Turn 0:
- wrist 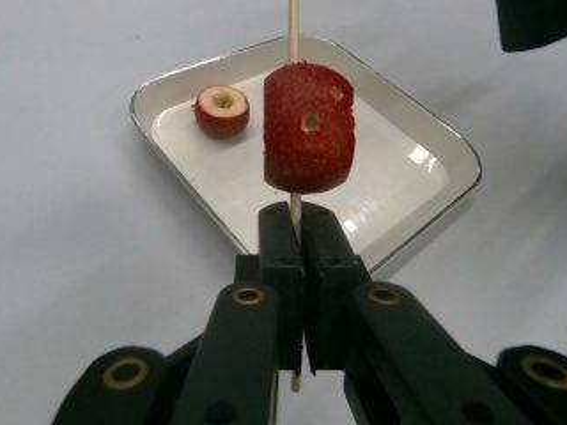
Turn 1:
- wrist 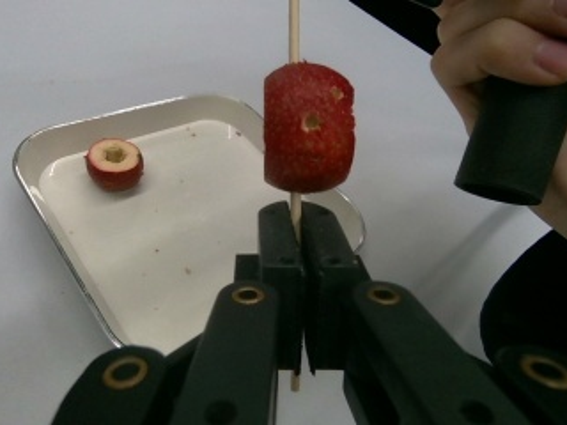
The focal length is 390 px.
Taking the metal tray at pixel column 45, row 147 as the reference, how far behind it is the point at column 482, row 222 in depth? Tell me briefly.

9.4 centimetres more distance.

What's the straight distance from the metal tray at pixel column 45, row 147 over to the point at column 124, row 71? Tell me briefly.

Somewhere around 11.3 centimetres.

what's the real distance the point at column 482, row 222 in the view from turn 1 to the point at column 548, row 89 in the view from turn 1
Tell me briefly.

Just about 19.7 centimetres.

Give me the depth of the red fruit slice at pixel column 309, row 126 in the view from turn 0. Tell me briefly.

Roughly 8.4 centimetres from the viewpoint.

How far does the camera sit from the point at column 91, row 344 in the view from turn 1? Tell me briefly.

Roughly 15.3 centimetres.

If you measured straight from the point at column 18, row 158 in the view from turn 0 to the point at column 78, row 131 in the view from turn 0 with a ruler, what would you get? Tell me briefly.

3.2 centimetres or so.

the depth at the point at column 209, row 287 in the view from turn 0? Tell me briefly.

I'd estimate 16.1 centimetres.

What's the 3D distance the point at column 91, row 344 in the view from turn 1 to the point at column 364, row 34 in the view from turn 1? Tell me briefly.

My estimate is 45.7 centimetres.

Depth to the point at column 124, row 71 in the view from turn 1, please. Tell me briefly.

About 28.4 centimetres from the camera.

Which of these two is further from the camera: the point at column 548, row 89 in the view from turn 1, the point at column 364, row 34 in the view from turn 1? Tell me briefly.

It's the point at column 364, row 34 in the view from turn 1.

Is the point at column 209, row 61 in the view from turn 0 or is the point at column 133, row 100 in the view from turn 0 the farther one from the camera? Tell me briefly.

I'd go with the point at column 209, row 61 in the view from turn 0.

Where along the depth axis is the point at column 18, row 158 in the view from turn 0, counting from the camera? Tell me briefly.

Roughly 17.8 centimetres from the viewpoint.

